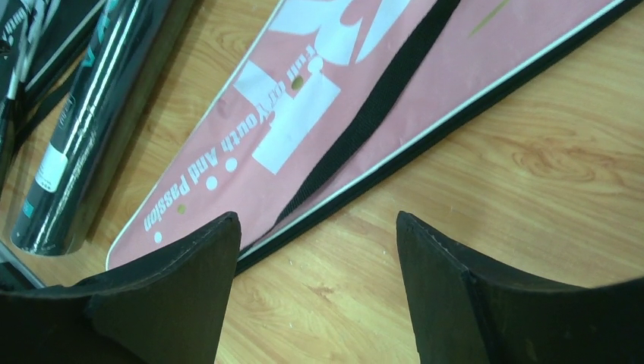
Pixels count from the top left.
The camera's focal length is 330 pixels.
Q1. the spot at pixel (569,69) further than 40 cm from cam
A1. no

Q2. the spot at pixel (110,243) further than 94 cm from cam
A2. no

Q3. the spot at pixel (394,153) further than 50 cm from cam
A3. no

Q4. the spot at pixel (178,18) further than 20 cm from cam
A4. yes

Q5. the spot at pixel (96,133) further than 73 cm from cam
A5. no

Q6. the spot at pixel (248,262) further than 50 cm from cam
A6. no

